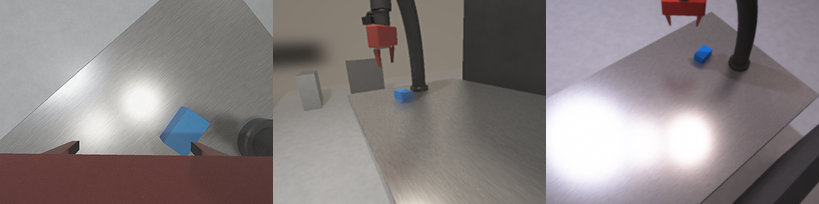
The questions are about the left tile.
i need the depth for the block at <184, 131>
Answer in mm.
The block at <184, 131> lies at roughly 249 mm from the camera.
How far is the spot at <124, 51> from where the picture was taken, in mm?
The camera sees the spot at <124, 51> at a depth of 271 mm.
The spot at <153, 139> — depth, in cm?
The spot at <153, 139> is at a depth of 28.2 cm.
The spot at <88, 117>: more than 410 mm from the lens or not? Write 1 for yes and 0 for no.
0
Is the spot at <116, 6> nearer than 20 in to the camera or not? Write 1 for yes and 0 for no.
0
